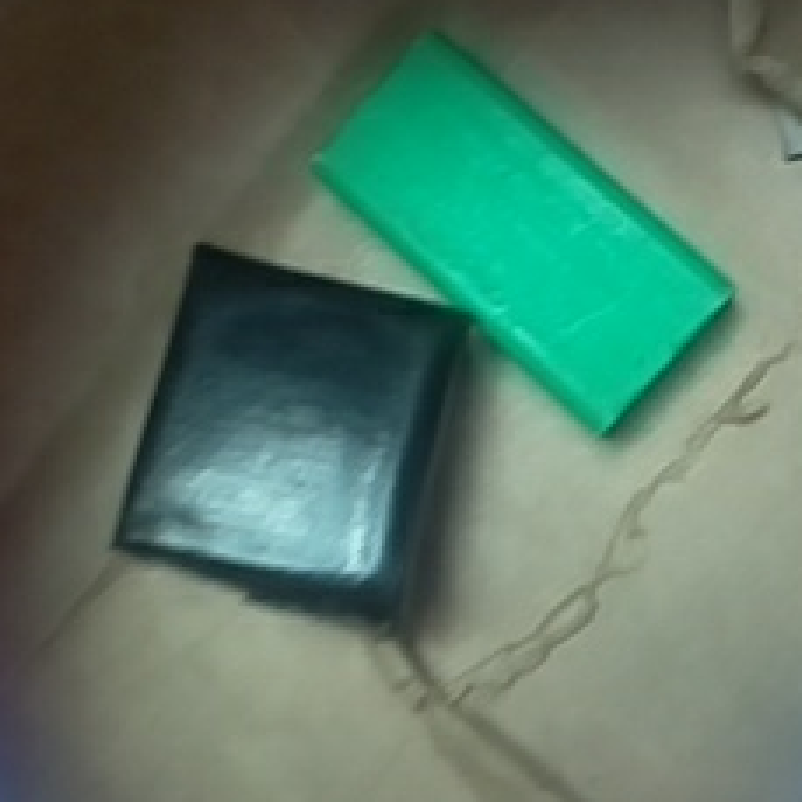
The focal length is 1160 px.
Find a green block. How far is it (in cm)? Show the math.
Location: (586, 288)
Endpoints: (373, 93), (671, 365)
Apparent size = sqrt((671 - 373)^2 + (365 - 93)^2) = 403 px
Physical size: about 6.0 cm
Distance from the camera = focal length * physical size / apparent size = 1160 * 6.0 / 403 = 17.3 cm
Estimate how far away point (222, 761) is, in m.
0.179
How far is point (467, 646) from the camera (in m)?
0.175
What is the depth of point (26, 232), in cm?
17.3
